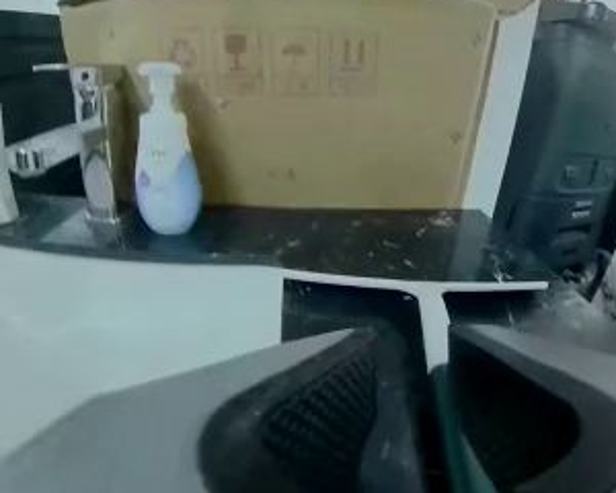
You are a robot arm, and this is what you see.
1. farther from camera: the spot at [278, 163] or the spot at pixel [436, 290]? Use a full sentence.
Seen from the camera, of the spot at [278, 163] and the spot at pixel [436, 290] the further one is the spot at [278, 163].
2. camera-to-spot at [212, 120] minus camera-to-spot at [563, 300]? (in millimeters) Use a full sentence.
The spot at [212, 120] is farther from the camera than the spot at [563, 300] by 100 millimetres.
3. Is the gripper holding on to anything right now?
It doesn't seem to be gripping anything, though a thin dark green edge is visible between its fingers.
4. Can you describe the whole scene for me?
A gripper with grey fingers and dark textured pads reaches toward a glossy dark counter beside a white basin. A chrome faucet and a white and pale blue pump bottle stand on the left, in front of a big cardboard box printed with handling symbols. Dark plastic containers are stacked on the right.
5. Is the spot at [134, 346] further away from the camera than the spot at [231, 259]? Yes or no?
No
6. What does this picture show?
It shows a gripper in front of a white basin and a dark countertop with a chrome faucet, a pump bottle and a large cardboard box.
